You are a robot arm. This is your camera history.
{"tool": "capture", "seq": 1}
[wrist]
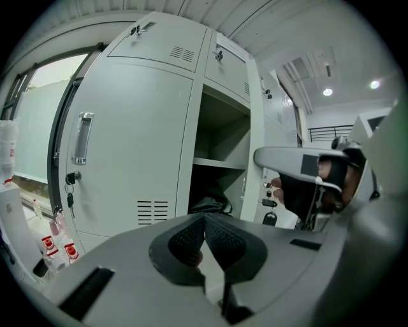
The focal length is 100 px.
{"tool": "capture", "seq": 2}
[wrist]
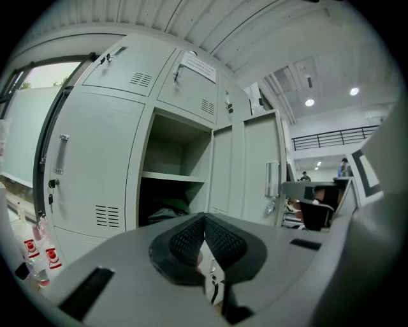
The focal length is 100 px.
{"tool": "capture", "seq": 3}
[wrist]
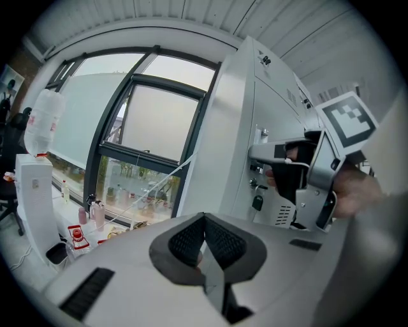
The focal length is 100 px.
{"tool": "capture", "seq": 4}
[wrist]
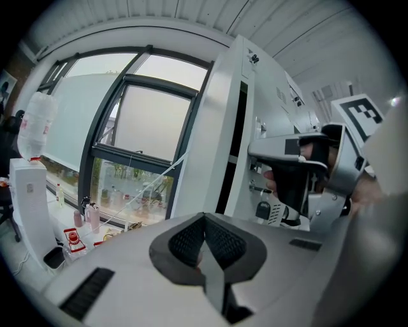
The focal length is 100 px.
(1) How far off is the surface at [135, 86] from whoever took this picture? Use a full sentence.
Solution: The scene depth at the surface at [135, 86] is 77.4 centimeters.
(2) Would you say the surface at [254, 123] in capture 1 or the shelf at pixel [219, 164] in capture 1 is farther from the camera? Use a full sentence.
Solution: Measured from the camera, the farther of the surface at [254, 123] in capture 1 and the shelf at pixel [219, 164] in capture 1 is the shelf at pixel [219, 164] in capture 1.
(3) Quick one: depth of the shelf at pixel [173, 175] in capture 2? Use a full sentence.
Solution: The shelf at pixel [173, 175] in capture 2 has a depth from the camera of 33.3 centimeters.
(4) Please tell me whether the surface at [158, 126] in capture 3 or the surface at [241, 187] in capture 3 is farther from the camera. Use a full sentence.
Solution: In terms of distance to the camera, between the surface at [158, 126] in capture 3 and the surface at [241, 187] in capture 3 the larger belongs to the surface at [158, 126] in capture 3.
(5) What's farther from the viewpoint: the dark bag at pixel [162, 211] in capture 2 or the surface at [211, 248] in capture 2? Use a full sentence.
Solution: Looking at the dark bag at pixel [162, 211] in capture 2 and the surface at [211, 248] in capture 2, the one further back is the dark bag at pixel [162, 211] in capture 2.
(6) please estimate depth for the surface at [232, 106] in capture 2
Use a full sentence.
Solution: The distance between the lens and the surface at [232, 106] in capture 2 is 50.4 centimeters.
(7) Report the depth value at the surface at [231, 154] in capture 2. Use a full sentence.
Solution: The z-distance from the camera to the surface at [231, 154] in capture 2 is 32.7 centimeters.
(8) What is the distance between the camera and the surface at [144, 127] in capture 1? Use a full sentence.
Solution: Judging by eye, the surface at [144, 127] in capture 1 is 17.5 centimeters from the camera.
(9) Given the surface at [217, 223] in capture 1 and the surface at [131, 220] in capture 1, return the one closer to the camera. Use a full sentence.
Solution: Between the surface at [217, 223] in capture 1 and the surface at [131, 220] in capture 1, the lens is nearest to the surface at [217, 223] in capture 1.
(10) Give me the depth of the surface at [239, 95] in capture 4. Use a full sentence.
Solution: The surface at [239, 95] in capture 4 appears at a camera distance of 21.4 centimeters.
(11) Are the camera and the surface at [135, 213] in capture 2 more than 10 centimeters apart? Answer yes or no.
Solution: Yes
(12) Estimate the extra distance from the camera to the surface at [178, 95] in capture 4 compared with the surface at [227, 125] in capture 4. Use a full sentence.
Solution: The difference in camera distance, the surface at [178, 95] in capture 4 minus the surface at [227, 125] in capture 4, is 70.7 centimeters.
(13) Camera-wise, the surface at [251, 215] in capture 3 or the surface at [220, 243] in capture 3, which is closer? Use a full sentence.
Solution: When the surface at [251, 215] in capture 3 and the surface at [220, 243] in capture 3 are compared by distance to the camera, the closer is the surface at [220, 243] in capture 3.
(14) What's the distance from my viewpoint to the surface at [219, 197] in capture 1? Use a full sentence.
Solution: The camera sees the surface at [219, 197] in capture 1 at a depth of 37.0 centimeters.
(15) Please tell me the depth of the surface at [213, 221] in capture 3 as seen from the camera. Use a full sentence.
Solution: The distance from the camera to the surface at [213, 221] in capture 3 is 9.2 centimeters.
